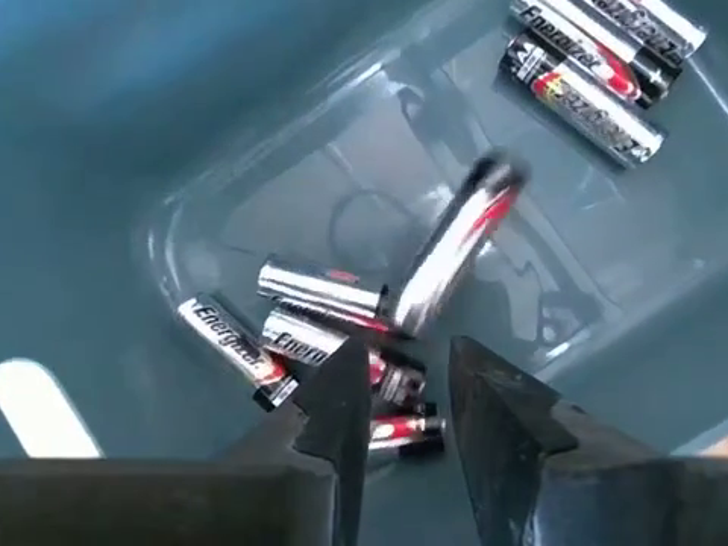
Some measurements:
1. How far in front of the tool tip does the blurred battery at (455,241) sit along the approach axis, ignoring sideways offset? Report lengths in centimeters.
3.2 cm in the pointing direction.
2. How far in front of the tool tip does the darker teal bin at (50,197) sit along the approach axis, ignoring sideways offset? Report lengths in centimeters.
2.5 cm in the pointing direction.
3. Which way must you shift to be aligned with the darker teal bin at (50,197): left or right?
Left.
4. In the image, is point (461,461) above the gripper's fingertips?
No.
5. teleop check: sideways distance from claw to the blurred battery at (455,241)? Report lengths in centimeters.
About 1.6 cm right, I think.
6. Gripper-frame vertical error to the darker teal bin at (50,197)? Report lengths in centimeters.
It's 3.2 cm up in the gripper's frame.
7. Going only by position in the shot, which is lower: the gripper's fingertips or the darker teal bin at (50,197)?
In the shot, the gripper's fingertips appear lower than the darker teal bin at (50,197).
